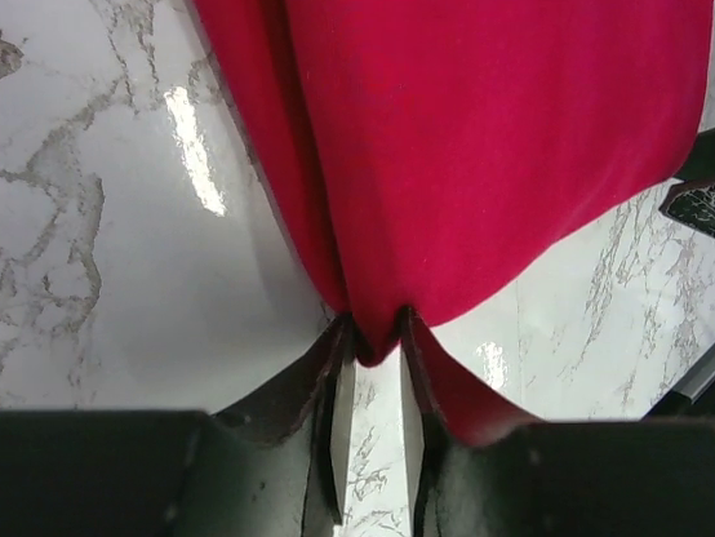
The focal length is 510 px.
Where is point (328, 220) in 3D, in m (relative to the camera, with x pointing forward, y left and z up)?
(0.132, 0.007, 0.013)

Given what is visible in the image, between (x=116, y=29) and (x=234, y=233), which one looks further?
(x=234, y=233)

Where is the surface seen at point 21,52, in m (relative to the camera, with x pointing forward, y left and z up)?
(0.090, 0.059, 0.038)

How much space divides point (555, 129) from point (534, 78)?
2.2 centimetres

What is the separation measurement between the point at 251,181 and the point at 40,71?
0.150 ft

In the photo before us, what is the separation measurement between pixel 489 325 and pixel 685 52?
138 millimetres

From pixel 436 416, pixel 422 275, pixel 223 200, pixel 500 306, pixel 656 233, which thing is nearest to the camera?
pixel 436 416

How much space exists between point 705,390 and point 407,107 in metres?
0.406

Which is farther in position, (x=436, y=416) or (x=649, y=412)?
(x=649, y=412)

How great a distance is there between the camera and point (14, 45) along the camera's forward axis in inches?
3.52

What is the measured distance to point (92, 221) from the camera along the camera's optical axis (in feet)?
0.345

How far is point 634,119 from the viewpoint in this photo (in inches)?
7.45

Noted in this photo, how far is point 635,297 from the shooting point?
0.267 metres

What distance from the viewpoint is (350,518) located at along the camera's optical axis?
0.606 feet

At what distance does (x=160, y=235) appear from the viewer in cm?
11.4

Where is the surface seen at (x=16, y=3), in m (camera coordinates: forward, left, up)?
(0.088, 0.058, 0.045)

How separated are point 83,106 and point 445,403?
87 millimetres

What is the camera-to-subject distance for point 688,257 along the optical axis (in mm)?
295

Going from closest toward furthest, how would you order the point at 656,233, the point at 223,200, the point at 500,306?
1. the point at 223,200
2. the point at 500,306
3. the point at 656,233

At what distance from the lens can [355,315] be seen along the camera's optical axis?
142mm

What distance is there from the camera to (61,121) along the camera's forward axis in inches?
3.81

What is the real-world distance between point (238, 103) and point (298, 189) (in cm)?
2.4

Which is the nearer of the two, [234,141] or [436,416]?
[436,416]
